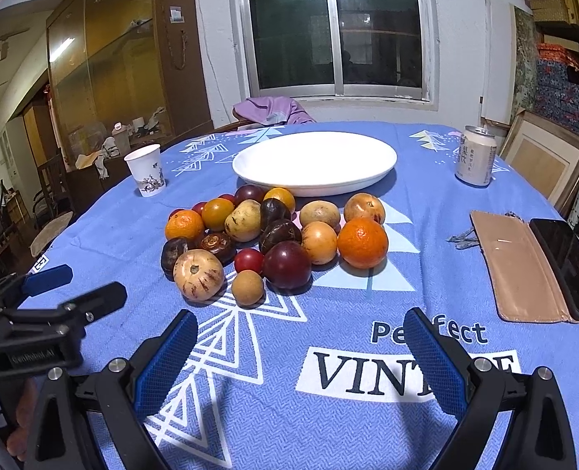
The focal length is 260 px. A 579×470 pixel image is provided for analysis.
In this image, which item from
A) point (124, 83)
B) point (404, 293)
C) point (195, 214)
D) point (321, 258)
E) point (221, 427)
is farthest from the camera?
point (124, 83)

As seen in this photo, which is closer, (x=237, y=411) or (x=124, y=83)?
(x=237, y=411)

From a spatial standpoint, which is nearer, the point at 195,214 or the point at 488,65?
the point at 195,214

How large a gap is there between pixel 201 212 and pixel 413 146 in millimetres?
443

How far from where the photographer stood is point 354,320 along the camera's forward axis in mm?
181

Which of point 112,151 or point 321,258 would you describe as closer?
point 321,258

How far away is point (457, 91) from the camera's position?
1061 millimetres

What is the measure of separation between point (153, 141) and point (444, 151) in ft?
4.31

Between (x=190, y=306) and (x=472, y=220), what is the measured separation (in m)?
0.32

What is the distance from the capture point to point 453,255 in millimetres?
217

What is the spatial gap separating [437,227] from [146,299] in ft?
1.04

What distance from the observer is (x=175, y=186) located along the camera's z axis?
443 mm

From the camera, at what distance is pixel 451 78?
1.03 meters

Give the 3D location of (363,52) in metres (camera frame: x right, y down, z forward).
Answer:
(0.419, -1.081, 1.191)

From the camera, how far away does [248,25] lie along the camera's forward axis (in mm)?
1198

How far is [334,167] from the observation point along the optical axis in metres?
0.40

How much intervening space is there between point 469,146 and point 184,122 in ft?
4.48

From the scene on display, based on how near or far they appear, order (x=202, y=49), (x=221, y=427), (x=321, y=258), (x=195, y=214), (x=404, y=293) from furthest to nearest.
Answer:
1. (x=202, y=49)
2. (x=195, y=214)
3. (x=321, y=258)
4. (x=404, y=293)
5. (x=221, y=427)

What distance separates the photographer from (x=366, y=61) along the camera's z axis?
121.9 centimetres

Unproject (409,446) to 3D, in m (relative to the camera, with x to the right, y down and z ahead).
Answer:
(0.065, 0.118, 0.095)

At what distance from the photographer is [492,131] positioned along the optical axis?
109.2cm

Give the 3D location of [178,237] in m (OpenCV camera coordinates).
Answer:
(-0.114, 0.002, 0.248)

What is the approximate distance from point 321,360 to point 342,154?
378 millimetres
